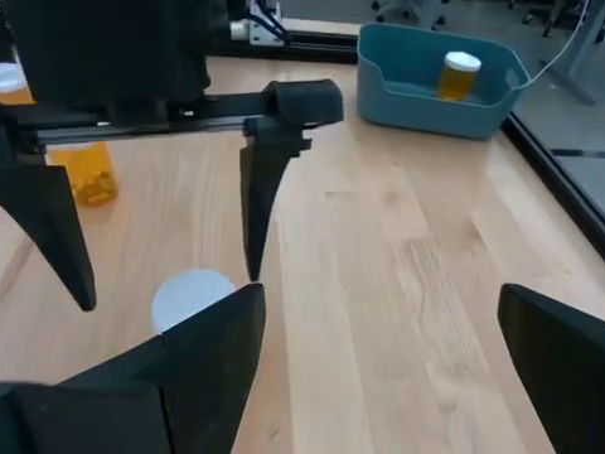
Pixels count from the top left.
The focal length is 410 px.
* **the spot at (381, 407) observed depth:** 25.1 centimeters.
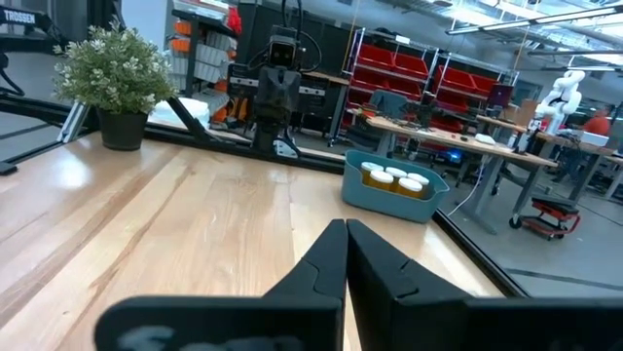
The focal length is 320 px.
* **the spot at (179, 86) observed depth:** 261.6 centimeters.
